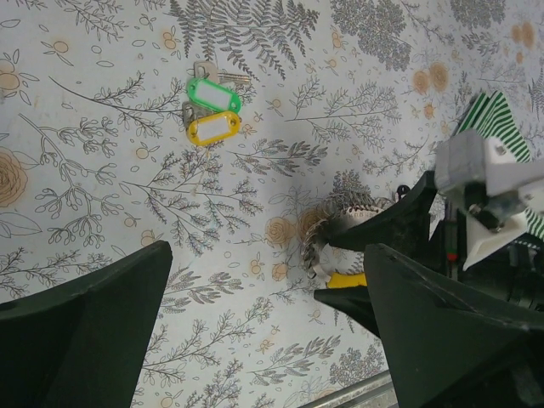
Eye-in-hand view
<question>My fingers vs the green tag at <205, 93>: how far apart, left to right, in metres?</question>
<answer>0.054 left</answer>
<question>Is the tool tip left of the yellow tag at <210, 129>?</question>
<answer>no</answer>
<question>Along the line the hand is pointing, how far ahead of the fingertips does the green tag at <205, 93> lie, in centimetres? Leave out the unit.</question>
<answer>17.3</answer>
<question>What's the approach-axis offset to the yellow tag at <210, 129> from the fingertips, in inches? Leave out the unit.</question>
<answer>5.9</answer>
